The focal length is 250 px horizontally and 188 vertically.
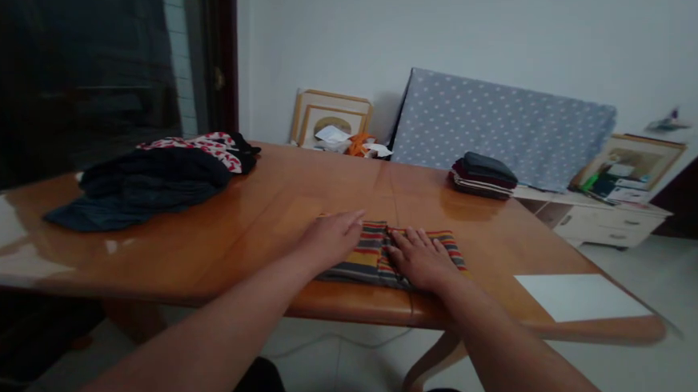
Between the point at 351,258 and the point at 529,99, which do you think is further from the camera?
the point at 529,99

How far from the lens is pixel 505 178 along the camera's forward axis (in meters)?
0.741

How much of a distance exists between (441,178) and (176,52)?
154.1 centimetres

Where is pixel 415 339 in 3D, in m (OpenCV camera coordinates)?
(0.253, 0.704, 1.017)

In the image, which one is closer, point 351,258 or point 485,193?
point 351,258

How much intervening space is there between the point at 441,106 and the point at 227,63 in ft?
3.866

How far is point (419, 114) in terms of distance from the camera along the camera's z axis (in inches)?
54.64

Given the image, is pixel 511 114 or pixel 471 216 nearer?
pixel 471 216

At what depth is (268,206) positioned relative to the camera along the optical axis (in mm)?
610

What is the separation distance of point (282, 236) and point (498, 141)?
1.564 meters

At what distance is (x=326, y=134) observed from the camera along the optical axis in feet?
5.359

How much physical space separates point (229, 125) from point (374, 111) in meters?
0.877

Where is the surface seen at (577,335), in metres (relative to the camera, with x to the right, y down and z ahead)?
(0.339, 0.273, 0.377)

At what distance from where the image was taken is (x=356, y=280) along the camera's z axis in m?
0.411

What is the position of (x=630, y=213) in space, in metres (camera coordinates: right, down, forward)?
(2.048, 0.171, 1.685)

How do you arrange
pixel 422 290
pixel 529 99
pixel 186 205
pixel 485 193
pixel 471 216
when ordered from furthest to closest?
pixel 529 99, pixel 485 193, pixel 471 216, pixel 186 205, pixel 422 290

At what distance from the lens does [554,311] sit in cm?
40.2

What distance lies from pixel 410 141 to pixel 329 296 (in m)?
1.338

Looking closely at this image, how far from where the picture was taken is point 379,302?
40.6cm

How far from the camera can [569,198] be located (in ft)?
5.371

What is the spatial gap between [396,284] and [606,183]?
232.3 cm

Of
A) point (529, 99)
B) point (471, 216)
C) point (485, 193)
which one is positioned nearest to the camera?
point (471, 216)

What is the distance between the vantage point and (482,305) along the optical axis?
1.024 feet
